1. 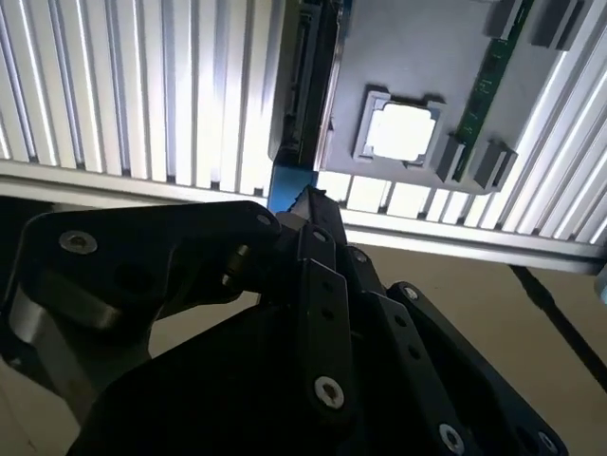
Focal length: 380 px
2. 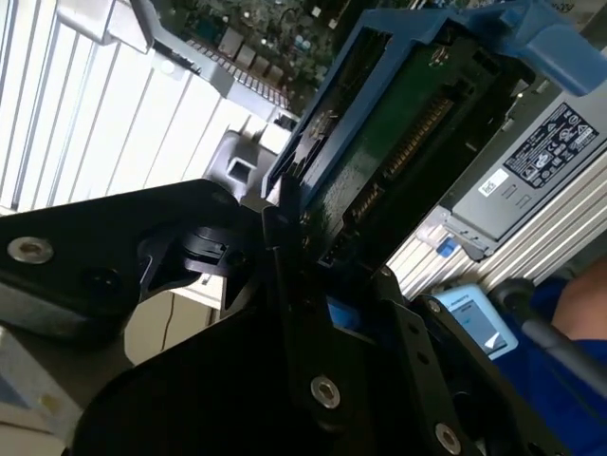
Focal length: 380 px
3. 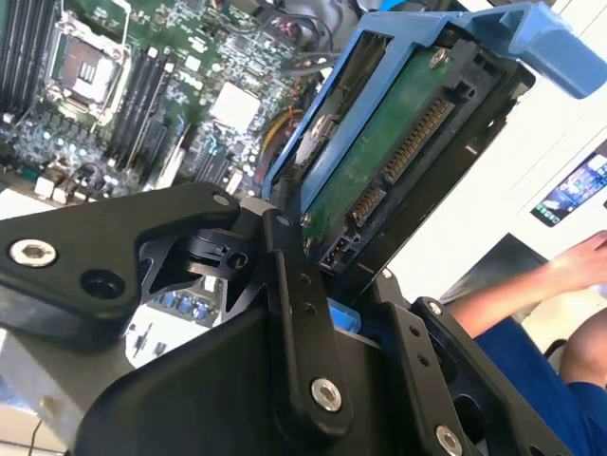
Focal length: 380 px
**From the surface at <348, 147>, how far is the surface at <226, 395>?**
I get 9.1 cm.

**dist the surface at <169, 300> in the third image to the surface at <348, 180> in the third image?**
Around 37.9 cm.

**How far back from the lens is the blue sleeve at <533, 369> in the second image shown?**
76.4 cm or so.

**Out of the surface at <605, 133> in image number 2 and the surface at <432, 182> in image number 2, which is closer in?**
Closer: the surface at <432, 182> in image number 2

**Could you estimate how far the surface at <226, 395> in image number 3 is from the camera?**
6.5 cm from the camera.

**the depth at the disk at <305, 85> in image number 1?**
Roughly 15.7 cm from the viewpoint.

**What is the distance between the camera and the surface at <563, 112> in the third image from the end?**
Its depth is about 30.5 cm.

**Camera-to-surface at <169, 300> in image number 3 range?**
Maybe 44.3 cm.

